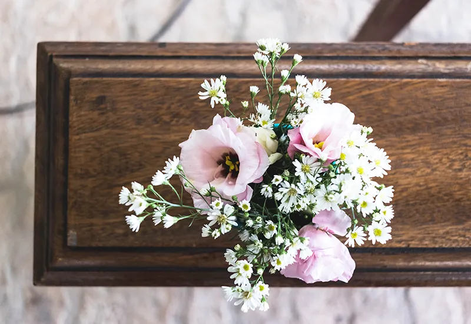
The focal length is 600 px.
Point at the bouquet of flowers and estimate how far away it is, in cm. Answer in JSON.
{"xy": [277, 182], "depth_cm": 51.6}
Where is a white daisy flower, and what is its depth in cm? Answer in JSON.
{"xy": [288, 195], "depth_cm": 52.1}
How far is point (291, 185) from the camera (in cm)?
52.4
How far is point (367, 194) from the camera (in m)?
0.513
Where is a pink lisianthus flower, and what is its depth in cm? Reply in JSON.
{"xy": [223, 159], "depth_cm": 54.3}
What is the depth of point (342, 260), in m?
0.552
